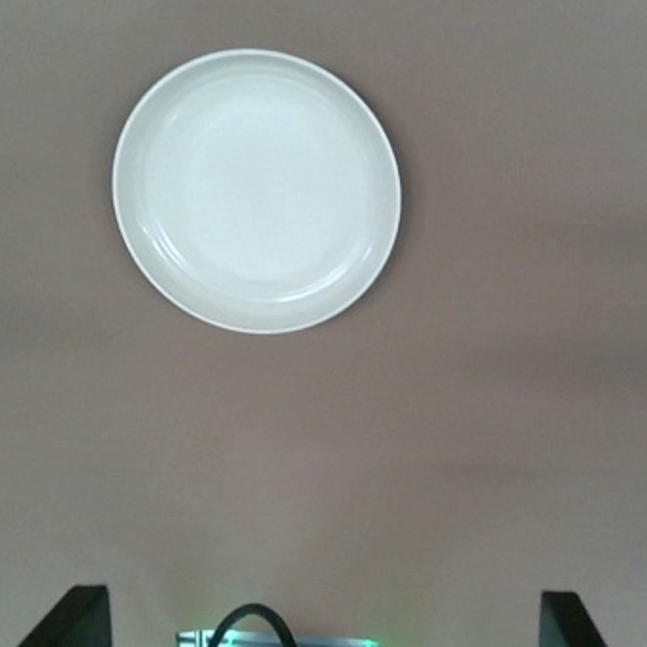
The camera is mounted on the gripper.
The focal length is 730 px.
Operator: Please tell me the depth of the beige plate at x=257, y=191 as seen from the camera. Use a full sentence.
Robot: Measured from the camera, the beige plate at x=257, y=191 is 52.4 cm away.
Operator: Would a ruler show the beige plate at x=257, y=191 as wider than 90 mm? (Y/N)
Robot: Y
